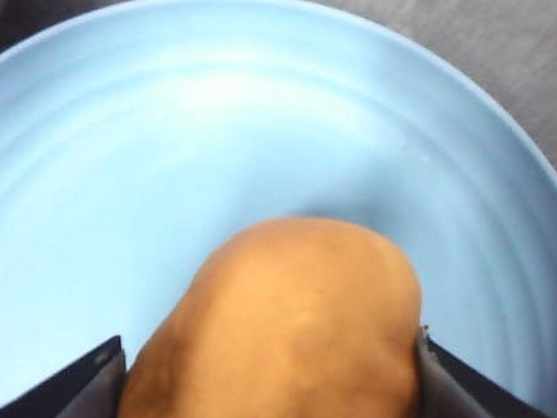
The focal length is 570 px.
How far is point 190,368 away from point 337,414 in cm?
2.7

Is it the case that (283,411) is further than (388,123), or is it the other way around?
(388,123)

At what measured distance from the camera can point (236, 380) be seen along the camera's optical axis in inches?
3.75

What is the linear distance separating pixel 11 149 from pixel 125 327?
0.060 metres

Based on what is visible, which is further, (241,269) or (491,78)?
(491,78)

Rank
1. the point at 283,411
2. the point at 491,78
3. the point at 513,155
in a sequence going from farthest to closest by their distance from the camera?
the point at 491,78 → the point at 513,155 → the point at 283,411

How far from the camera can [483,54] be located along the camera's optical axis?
184 mm

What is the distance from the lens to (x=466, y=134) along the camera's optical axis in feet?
0.528

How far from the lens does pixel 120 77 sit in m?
0.167

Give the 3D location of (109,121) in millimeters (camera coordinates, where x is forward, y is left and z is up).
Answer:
(169, 50, 26)

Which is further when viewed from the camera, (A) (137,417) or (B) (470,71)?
(B) (470,71)

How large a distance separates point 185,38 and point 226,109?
23mm

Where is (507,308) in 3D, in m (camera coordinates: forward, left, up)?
(0.161, -0.064, -0.028)

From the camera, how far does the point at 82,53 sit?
161 millimetres

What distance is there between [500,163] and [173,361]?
0.106 metres

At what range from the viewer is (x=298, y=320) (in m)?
0.101

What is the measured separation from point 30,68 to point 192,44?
0.045m

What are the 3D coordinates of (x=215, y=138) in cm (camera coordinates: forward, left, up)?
(17.2, 1.9, 2.1)

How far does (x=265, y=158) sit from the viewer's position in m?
0.171

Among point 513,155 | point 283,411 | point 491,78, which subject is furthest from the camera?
point 491,78

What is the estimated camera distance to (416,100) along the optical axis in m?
0.164

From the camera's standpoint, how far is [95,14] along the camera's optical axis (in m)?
0.157

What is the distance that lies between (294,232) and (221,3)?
3.12 inches
